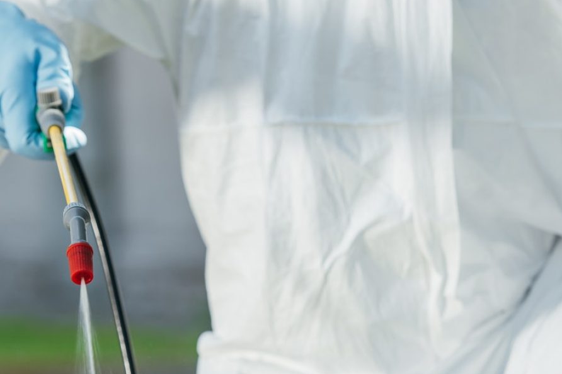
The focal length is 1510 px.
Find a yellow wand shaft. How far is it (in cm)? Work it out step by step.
Location: (63, 165)
Edges: (54, 126), (73, 201)
Apparent size = √((73 − 54)² + (201 − 126)²) = 77 px
Actual size ≈ 7.5 cm
Depth = focal length × actual size / apparent size = 1510 × 7.5 / 77 = 147.1 cm
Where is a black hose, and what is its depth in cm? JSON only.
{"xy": [118, 315], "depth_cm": 164.2}
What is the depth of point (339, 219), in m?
2.18
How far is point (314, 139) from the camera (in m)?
2.18
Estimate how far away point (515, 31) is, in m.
2.18
